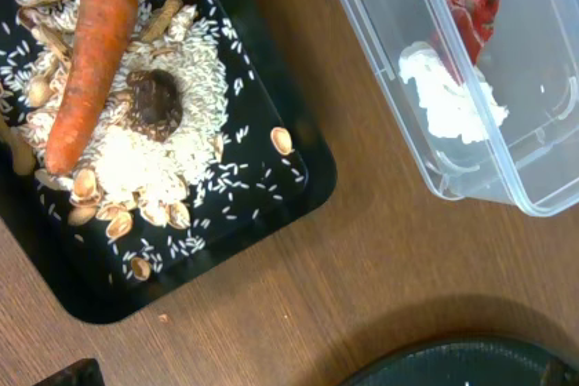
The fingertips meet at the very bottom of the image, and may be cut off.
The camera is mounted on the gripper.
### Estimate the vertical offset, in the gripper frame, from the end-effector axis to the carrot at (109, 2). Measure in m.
up: 0.074 meters

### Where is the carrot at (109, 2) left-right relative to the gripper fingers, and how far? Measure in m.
left: 0.126 meters

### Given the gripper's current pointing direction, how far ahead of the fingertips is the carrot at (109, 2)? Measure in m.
around 0.217 meters

